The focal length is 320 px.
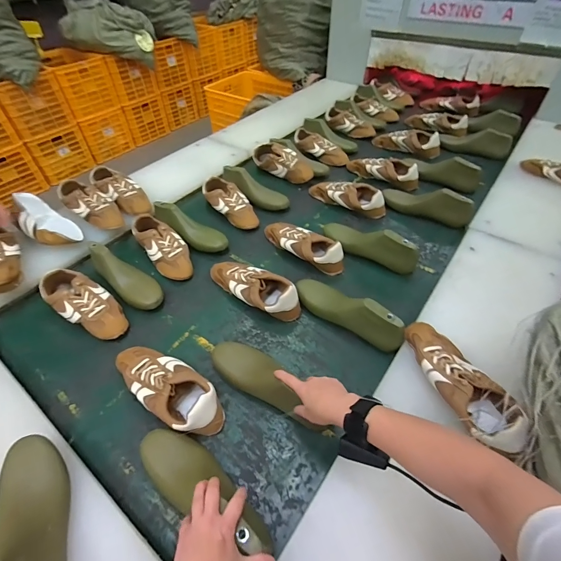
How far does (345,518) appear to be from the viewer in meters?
0.47

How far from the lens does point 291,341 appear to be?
0.74 meters

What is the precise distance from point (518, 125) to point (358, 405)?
1508 millimetres

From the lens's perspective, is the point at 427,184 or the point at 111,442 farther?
the point at 427,184

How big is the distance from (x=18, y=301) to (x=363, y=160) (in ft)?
3.87

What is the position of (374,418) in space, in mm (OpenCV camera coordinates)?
(125, 183, 424)

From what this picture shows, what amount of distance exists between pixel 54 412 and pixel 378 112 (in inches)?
67.02

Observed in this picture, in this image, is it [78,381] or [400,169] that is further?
[400,169]

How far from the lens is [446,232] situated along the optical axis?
104.5 cm

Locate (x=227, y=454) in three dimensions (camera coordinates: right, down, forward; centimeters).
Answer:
(-9.7, 31.9, 58.7)

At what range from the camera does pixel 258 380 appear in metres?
0.66

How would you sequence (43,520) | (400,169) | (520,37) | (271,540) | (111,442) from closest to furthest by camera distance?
1. (43,520)
2. (271,540)
3. (111,442)
4. (400,169)
5. (520,37)

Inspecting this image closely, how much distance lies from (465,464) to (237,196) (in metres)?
0.92

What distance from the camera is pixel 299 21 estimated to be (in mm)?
1819

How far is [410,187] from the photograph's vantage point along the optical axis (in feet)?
3.77

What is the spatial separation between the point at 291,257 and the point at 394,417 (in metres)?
0.57

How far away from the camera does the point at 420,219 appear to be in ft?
3.43

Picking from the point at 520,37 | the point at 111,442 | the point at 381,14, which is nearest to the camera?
the point at 111,442

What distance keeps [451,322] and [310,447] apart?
0.40 m

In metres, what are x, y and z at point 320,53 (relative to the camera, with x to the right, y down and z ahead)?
(0.237, -1.355, 1.913)

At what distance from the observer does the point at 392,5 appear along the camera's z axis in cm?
153.1

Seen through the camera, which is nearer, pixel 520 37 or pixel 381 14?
pixel 520 37

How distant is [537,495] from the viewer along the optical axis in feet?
0.93
